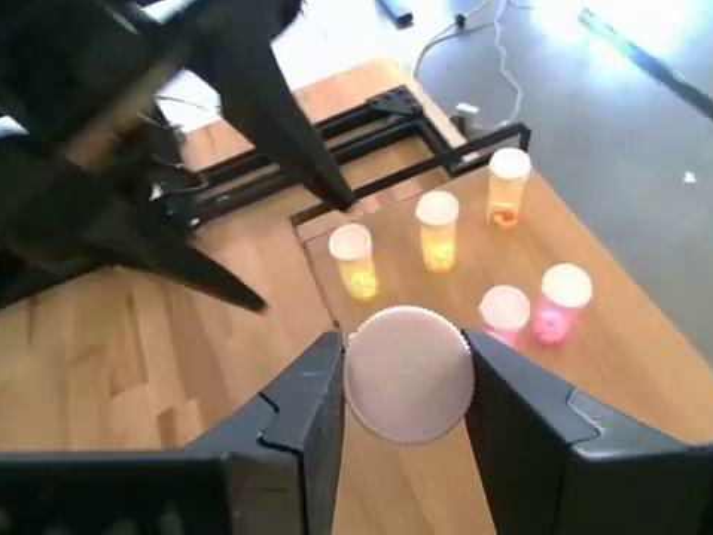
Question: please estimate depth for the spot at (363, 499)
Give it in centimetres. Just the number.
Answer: 41.4

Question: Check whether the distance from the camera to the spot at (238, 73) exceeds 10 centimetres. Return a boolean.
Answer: true

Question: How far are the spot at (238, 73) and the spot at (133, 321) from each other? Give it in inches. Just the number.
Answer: 17.8

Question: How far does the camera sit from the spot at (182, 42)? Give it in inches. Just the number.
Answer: 6.4

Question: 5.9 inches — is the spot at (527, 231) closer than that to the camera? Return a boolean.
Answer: false

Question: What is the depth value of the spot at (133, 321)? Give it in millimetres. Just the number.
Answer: 549

